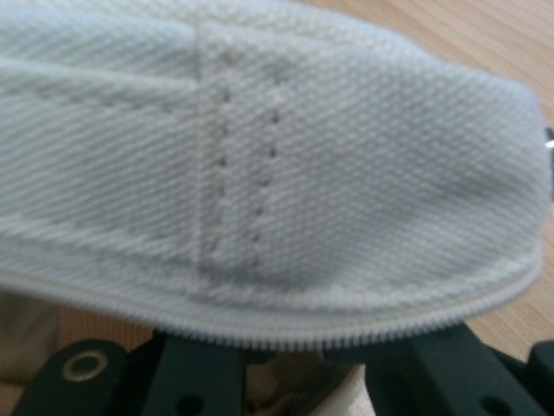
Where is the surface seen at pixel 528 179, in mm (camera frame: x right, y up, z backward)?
(43, 5, -67)

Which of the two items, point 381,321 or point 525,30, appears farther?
point 525,30

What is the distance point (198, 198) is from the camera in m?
0.057

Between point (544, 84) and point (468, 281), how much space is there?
142 millimetres

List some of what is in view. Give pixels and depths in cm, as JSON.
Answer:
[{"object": "case", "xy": [234, 156], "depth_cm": 5.5}]

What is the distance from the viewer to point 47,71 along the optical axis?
54mm

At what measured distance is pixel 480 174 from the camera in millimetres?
63

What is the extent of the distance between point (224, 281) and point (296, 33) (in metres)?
0.040

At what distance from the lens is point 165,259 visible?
0.198ft

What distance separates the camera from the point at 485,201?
66 millimetres

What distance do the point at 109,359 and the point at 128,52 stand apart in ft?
0.156

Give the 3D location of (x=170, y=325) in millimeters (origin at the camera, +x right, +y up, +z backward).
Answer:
(-18, -20, -62)

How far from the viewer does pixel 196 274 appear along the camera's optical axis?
0.061 m

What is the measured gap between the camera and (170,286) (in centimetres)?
6.1

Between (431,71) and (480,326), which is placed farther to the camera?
(480,326)

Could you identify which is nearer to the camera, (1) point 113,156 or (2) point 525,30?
(1) point 113,156

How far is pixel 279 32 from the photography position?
2.20 inches

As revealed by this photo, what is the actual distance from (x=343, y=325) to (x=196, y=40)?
5.0cm
